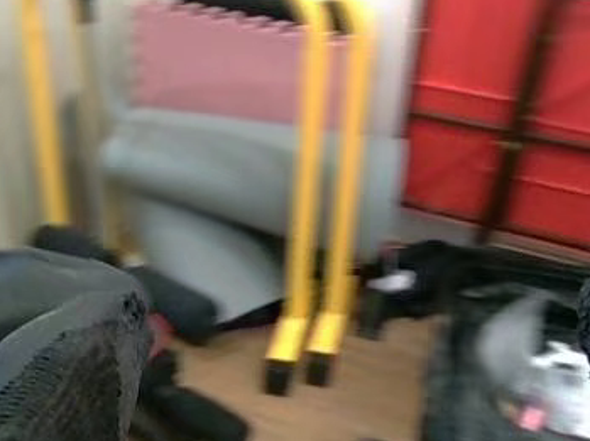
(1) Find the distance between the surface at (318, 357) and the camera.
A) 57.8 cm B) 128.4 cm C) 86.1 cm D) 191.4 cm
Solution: B
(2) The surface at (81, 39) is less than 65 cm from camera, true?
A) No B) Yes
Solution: A
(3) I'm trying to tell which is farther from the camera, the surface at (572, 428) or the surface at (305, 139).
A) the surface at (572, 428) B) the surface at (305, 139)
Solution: B
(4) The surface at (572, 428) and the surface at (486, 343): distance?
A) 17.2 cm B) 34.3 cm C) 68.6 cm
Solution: A
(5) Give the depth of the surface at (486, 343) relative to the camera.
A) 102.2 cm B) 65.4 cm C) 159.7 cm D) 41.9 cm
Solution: A
